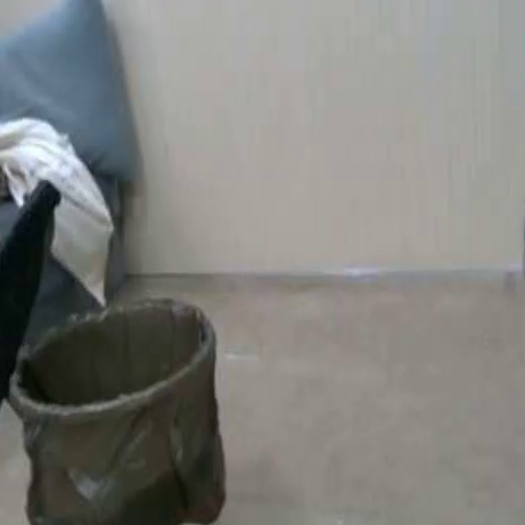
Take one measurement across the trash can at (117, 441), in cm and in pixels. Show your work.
Physical size ≈ 21.7 cm
Edges: (25, 448), (218, 434)
Size in pixels = sqrt((218 - 25)^2 + (448 - 434)^2) = 194 px
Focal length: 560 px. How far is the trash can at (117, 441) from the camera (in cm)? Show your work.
Depth = focal length * physical size / size in pixels = 560 * 21.7 / 194 = 62.6 cm
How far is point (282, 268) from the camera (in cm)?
161.5
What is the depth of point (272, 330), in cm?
131.9
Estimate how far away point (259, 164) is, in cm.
157.8
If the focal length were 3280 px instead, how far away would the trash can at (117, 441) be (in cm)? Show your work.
Depth = focal length * physical size / size in pixels = 3280 * 21.7 / 194 = 366.9 cm
